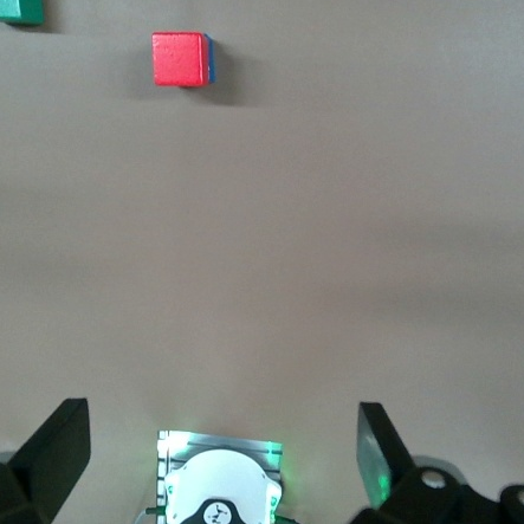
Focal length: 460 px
- gripper opening for the red block: 0.05 meters
